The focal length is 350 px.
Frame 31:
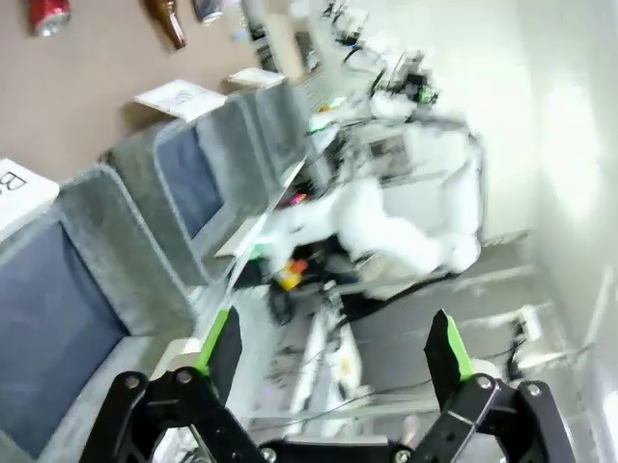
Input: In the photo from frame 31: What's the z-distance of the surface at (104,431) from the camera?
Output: 2.9 inches
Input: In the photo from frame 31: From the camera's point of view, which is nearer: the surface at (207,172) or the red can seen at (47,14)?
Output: The red can seen at (47,14)
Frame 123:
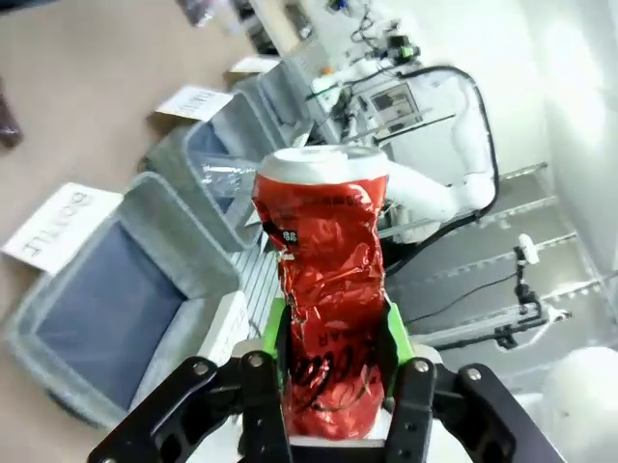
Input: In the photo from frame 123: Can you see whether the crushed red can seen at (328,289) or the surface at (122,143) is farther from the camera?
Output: The surface at (122,143)
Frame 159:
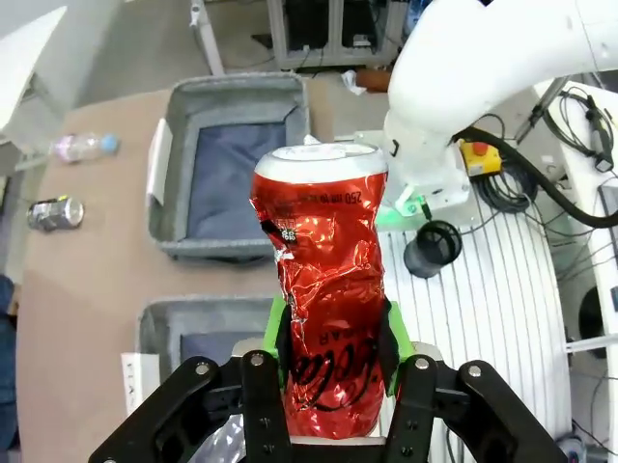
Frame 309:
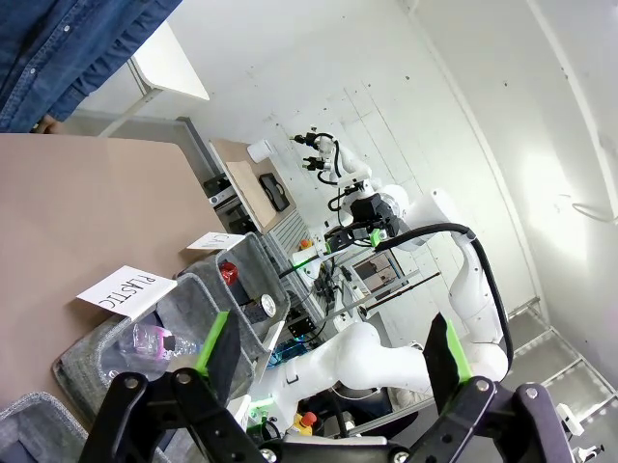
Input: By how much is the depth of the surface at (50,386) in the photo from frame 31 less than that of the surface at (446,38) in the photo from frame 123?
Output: 99.9 inches
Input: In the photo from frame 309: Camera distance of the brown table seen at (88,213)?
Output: 20.2 inches
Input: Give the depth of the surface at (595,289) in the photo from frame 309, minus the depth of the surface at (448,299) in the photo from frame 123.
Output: -35.6 inches
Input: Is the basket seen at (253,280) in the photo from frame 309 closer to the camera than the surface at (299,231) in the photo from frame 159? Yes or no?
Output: No
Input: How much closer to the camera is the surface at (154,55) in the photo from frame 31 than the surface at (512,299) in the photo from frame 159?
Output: 4.1 inches
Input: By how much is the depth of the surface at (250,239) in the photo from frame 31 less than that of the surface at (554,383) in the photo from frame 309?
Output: 73.6 inches
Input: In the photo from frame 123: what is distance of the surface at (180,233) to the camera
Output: 19.5 inches
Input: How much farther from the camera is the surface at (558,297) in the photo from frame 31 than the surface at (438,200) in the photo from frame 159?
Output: 87.8 inches
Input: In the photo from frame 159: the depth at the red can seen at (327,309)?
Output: 5.2 inches
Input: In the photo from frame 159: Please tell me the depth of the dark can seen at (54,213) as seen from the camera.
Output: 19.6 inches
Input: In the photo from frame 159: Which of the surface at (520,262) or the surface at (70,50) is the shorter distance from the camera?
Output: The surface at (520,262)
